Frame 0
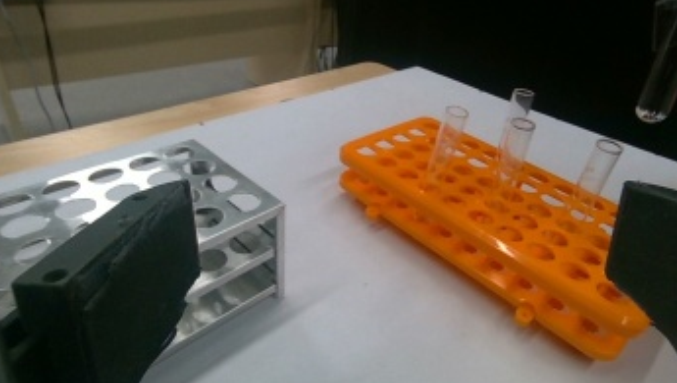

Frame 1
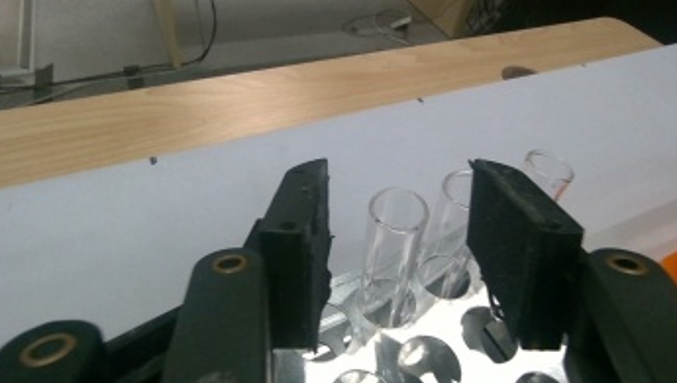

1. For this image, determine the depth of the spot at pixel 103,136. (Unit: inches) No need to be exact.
~12 inches
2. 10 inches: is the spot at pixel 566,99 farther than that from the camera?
Yes
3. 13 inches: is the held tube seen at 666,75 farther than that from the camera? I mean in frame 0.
No
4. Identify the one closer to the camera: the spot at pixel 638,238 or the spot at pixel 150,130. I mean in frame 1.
The spot at pixel 638,238
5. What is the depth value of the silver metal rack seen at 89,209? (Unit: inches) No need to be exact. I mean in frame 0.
~9 inches
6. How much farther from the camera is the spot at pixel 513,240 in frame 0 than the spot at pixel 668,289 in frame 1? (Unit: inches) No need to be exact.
9 inches
